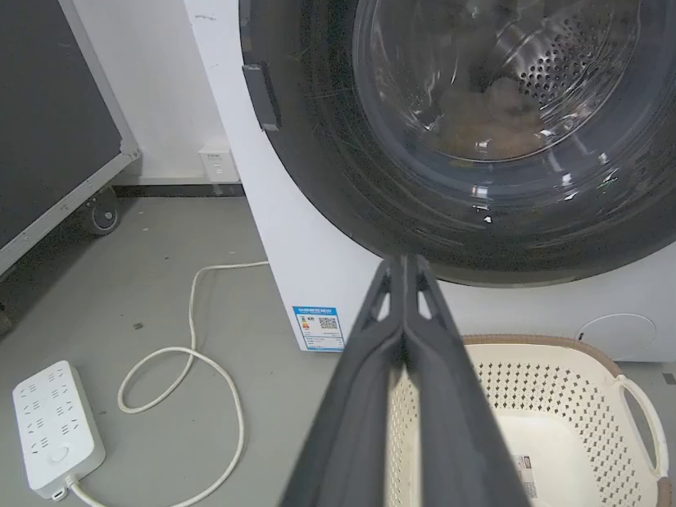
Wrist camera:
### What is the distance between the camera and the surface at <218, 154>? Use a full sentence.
Relative to the camera, the surface at <218, 154> sits at a depth of 113.3 cm.

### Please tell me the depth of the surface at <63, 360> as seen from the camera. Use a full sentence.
From the lens, the surface at <63, 360> is about 85.6 cm away.

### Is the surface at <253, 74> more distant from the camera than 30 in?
no

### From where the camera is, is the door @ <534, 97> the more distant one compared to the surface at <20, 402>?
no

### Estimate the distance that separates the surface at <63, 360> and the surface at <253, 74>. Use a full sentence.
The surface at <253, 74> lies at a distance from the surface at <63, 360> of about 74.9 cm.

